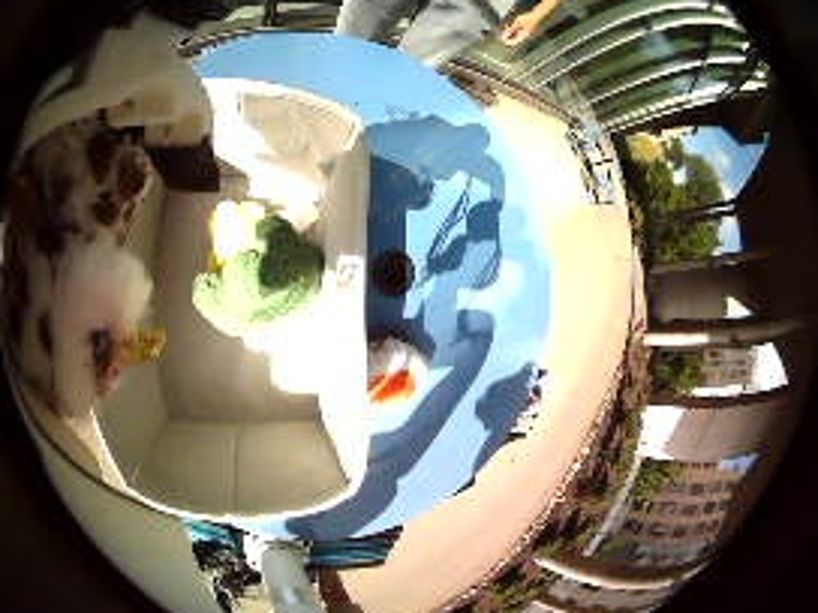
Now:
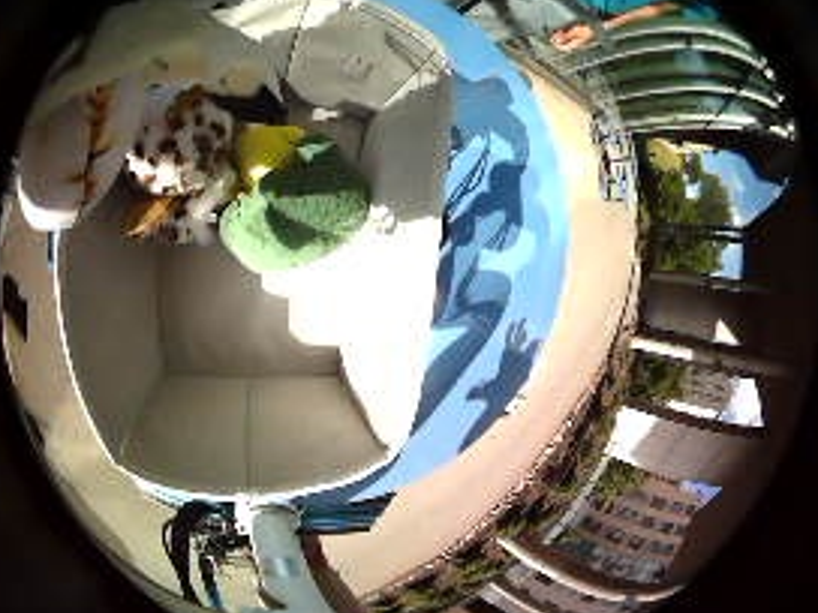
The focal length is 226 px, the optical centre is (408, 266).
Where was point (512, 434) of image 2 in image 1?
[532, 455]
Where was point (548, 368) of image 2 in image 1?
[563, 382]
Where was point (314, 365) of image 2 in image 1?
[295, 410]
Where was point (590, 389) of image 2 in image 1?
[610, 395]
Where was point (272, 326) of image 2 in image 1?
[256, 378]
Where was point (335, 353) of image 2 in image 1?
[314, 399]
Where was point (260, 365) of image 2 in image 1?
[248, 412]
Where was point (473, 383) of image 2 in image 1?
[465, 415]
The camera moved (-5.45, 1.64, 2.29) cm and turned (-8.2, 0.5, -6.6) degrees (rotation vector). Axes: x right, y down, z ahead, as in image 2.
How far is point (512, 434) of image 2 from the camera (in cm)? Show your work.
Match in image 1: (532, 455)
Lens distortion: too large to triangulate
Depth by eye ≈ 224.3 cm
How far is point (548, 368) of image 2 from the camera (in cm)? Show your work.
Match in image 1: (563, 382)
Lens distortion: too large to triangulate
Depth by eye ≈ 244.7 cm
